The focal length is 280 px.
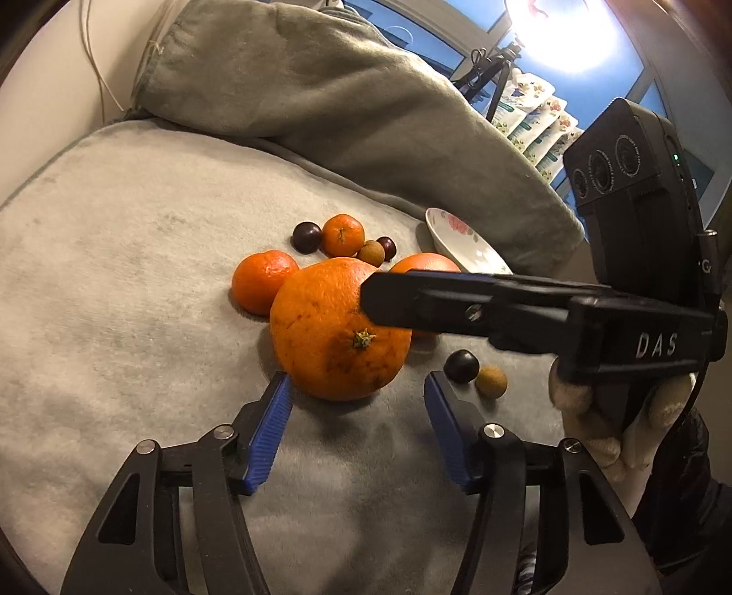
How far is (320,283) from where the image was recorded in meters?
0.12

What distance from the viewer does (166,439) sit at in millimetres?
86

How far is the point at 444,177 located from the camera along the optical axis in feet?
1.21

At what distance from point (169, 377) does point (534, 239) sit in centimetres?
59.4

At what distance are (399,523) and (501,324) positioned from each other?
0.11 meters

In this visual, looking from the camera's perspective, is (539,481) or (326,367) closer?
(539,481)

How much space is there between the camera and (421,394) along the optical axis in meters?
0.18

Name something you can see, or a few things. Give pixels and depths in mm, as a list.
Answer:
- large orange (338, 329): 114 mm
- folded grey blanket (283, 82): 242 mm

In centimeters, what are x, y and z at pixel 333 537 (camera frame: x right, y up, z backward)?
(-1.2, -10.3, -9.2)

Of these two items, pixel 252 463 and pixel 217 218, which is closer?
pixel 252 463

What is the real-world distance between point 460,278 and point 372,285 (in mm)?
29

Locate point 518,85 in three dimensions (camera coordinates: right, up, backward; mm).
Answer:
(356, 492, -414)

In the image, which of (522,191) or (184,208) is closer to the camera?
(184,208)

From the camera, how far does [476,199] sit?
40.4cm

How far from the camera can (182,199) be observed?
181 mm

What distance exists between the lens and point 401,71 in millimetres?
253

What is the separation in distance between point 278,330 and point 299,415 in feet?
0.14

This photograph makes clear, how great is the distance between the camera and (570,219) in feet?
1.46
